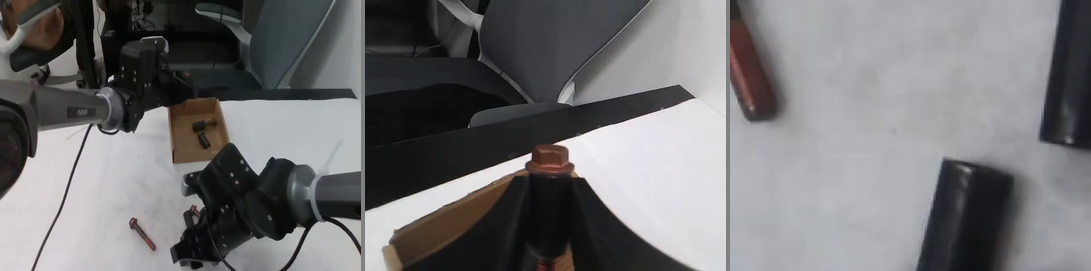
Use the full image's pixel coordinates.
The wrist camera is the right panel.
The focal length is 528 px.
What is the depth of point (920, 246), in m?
0.136
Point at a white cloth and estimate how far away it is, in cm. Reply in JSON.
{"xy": [849, 152], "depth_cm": 14.3}
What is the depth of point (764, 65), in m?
0.150
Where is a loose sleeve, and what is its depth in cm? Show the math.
Pixel: (962, 238)
Edge pixels: (926, 231), (997, 248)
Apparent size = sqrt((997 - 926)^2 + (248 - 231)^2) = 73 px
Physical size: about 1.7 cm
Distance from the camera = focal length * physical size / apparent size = 528 * 1.7 / 73 = 12.3 cm
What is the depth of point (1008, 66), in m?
0.130
